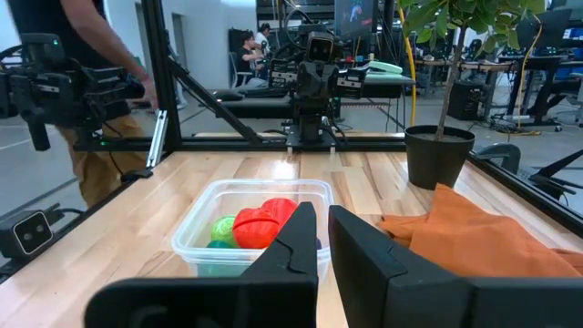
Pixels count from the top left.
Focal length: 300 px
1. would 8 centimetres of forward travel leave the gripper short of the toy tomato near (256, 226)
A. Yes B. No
A.
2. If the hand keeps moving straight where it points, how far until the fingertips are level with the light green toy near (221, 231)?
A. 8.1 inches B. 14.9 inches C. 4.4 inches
A.
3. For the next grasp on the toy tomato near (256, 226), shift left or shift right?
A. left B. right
A.
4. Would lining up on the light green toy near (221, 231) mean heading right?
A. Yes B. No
B.
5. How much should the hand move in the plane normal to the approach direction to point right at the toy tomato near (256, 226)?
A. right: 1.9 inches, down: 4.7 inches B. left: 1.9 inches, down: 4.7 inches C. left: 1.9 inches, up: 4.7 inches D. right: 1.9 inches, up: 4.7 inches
B.
